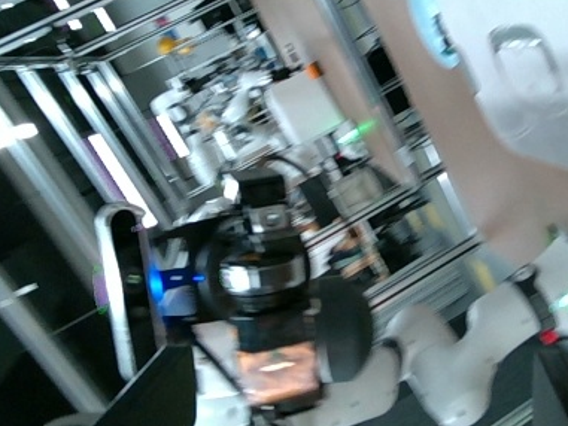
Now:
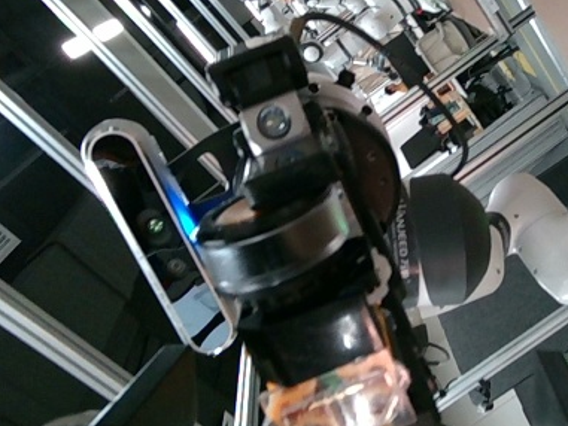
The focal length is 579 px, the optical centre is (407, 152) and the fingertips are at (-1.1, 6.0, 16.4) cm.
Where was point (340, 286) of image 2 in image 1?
[293, 302]
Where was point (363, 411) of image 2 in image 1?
[288, 379]
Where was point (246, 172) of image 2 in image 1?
[251, 239]
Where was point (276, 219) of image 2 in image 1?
[269, 262]
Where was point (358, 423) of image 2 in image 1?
[284, 384]
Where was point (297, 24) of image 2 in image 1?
[261, 161]
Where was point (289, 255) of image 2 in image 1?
[271, 281]
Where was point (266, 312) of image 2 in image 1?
[253, 309]
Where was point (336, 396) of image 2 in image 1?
[276, 366]
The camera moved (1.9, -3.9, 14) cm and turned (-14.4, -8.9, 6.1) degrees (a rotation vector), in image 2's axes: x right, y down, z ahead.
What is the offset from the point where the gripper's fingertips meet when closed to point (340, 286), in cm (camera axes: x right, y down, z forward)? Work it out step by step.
Same point in image 1: (293, 302)
Lens distortion: small
Without the rotation = (293, 302) rotated by (14.4, 8.9, -6.1) degrees = (395, 158)
Disparity in y = 158 - 286 = -128 px
Pixels from centre = 158 - 152 = 6 px
Depth = (focal length * move down - pixels from centre * move ahead) / disparity = (579 * (-3.9) - 6 * 14) / (-128) = (-2258.1 - 84) / (-128) = -2342.1 / (-128) = 18.3 cm
Right of the camera = (x - centre x) * depth / focal length = (340 - 407) * 18.3 / 579 = -2.1 cm
Down from the camera = (y - centre y) * depth / focal length = (286 - 152) * 18.3 / 579 = 4.2 cm
From the fingertips = (right, down, depth) - fingertips = (-2.1, 4.2, 18.3) - (-1.1, 6.0, 16.4) = (-1.0, -1.8, 1.9) cm
Between the fingers? no
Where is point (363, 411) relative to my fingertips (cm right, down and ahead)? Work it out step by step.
Same point in image 1: (288, 379)
Lens distortion: small
Without the rotation = (288, 379) rotated by (14.4, 8.9, -6.1) degrees = (400, 227)
Disparity in y = 227 - 411 = -184 px
Pixels from centre = 227 - 152 = 75 px
Depth = (focal length * move down - pixels from centre * move ahead) / disparity = (579 * (-3.9) - 75 * 14) / (-184) = (-2258.1 - 1050) / (-184) = -3308.1 / (-184) = 18.0 cm
Right of the camera = (x - centre x) * depth / focal length = (363 - 407) * 18.0 / 579 = -1.4 cm
Down from the camera = (y - centre y) * depth / focal length = (411 - 152) * 18.0 / 579 = 8.1 cm
From the fingertips = (right, down, depth) - fingertips = (-1.4, 8.1, 18.0) - (-1.1, 6.0, 16.4) = (-0.3, 2.1, 1.6) cm
Between the fingers? no
